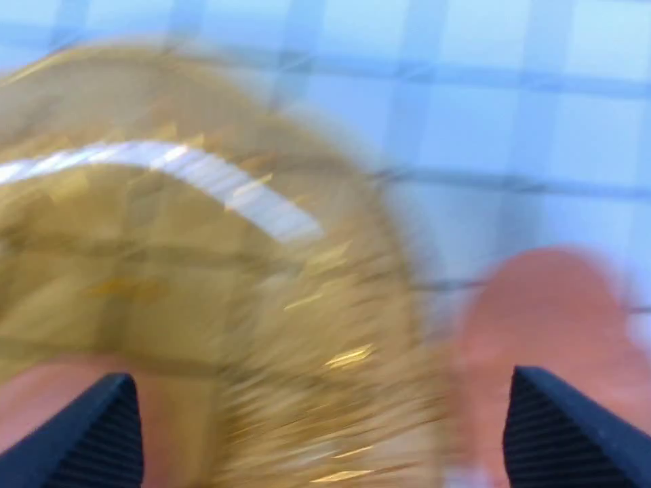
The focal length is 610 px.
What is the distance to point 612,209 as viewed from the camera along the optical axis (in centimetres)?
23.1

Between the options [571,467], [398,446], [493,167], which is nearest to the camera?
[571,467]

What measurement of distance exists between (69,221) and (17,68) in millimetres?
70

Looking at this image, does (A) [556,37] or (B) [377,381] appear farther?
(A) [556,37]

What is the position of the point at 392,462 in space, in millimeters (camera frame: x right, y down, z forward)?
(23, 76, 213)

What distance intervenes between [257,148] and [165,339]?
8.0cm

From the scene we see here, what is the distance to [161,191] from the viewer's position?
0.233 meters

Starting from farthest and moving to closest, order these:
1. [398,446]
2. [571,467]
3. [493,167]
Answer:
[493,167] → [398,446] → [571,467]

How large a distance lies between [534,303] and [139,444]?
15.6 centimetres

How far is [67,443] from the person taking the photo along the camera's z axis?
8.7cm

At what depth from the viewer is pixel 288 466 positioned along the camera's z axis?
0.214m

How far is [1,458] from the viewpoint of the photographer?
0.084 metres

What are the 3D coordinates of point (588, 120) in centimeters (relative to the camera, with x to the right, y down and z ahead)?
(9.8, -4.6, 23.7)

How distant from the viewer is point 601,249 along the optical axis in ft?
0.750

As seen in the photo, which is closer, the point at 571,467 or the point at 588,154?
the point at 571,467

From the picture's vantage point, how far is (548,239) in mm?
230

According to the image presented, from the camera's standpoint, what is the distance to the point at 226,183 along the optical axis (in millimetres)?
234

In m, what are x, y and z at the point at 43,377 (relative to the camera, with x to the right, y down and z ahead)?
(-0.103, 0.049, 0.221)

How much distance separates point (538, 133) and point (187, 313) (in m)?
0.148

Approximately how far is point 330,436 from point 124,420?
0.394ft

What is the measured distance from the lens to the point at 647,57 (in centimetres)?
24.1

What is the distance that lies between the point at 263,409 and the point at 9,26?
7.29 inches

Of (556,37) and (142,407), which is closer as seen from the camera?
(142,407)
